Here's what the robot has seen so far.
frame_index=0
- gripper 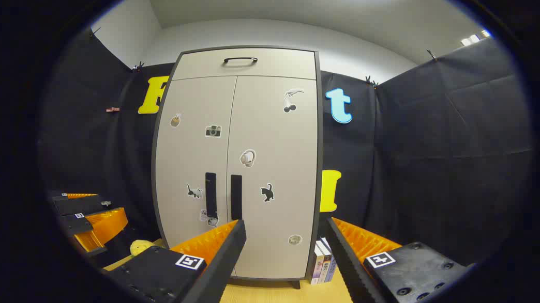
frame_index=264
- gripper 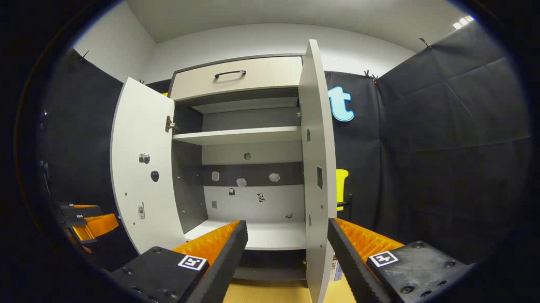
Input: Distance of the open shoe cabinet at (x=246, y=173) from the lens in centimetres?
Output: about 81.7 centimeters
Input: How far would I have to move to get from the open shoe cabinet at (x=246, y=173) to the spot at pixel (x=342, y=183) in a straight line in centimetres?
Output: about 61.8 centimeters
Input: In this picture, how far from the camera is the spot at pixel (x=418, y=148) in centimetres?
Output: about 67.2 centimeters
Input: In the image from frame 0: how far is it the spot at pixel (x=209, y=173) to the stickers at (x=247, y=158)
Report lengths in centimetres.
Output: about 11.6 centimeters
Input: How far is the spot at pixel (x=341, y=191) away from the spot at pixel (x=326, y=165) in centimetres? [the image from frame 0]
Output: about 26.4 centimeters
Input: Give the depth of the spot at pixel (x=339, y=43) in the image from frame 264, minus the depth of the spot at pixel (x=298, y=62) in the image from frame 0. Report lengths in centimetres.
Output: 85.9 centimeters
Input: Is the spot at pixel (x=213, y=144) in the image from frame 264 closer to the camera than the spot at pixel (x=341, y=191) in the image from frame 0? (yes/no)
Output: yes
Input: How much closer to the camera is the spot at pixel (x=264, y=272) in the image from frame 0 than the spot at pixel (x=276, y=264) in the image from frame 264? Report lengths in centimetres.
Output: 15.6 centimeters
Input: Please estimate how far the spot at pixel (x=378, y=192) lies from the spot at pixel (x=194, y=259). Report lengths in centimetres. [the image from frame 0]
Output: about 110.8 centimeters
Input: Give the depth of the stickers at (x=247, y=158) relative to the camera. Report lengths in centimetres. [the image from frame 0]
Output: about 45.5 centimeters
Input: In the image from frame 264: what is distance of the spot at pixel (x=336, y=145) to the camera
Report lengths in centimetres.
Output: about 101.1 centimeters
